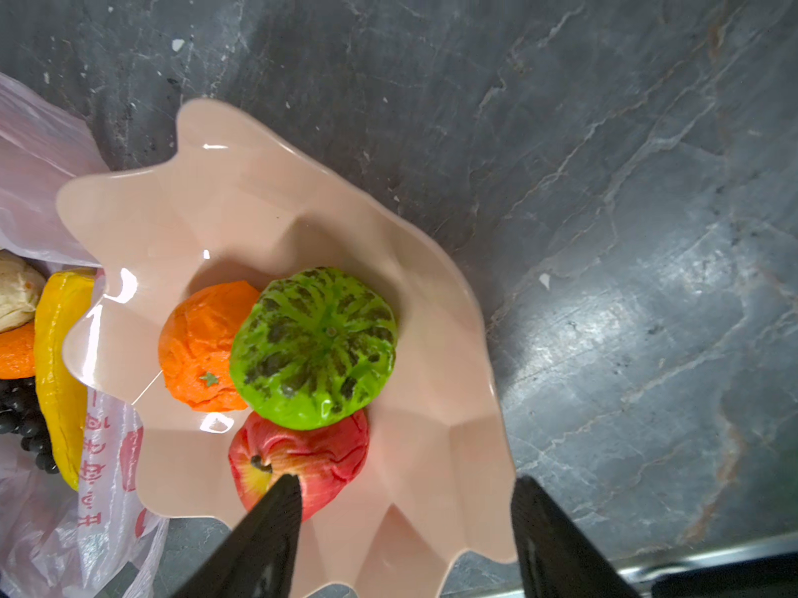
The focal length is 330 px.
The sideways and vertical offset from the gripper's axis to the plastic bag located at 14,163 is 21 centimeters to the left and 7 centimeters up.
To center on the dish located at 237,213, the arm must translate left.
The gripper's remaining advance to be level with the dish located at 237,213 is 11 centimeters.
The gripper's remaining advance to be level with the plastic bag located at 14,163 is 13 centimeters.
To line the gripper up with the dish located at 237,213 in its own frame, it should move 8 centimeters to the left and 5 centimeters up.
